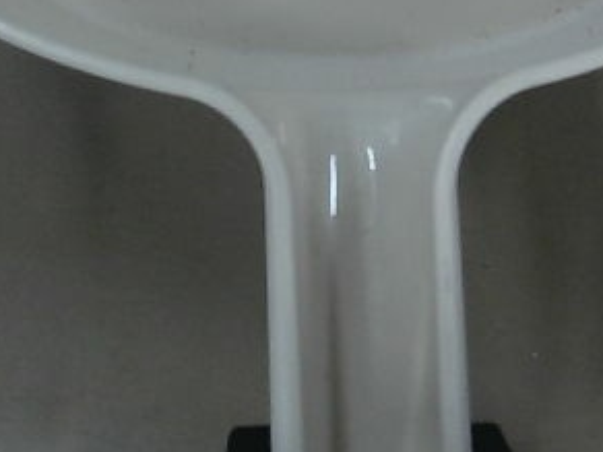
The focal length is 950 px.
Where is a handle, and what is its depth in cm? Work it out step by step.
Location: (366, 339)
Edge pixels: (272, 366), (466, 363)
Size in pixels = √((466 - 272)² + (366 - 363)²) = 194 px
True size ≈ 2.9 cm
Depth = focal length · true size / size in pixels = 950 · 2.9 / 194 = 14.2 cm
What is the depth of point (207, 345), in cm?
24.1
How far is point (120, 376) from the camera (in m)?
0.24
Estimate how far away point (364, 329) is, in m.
0.15
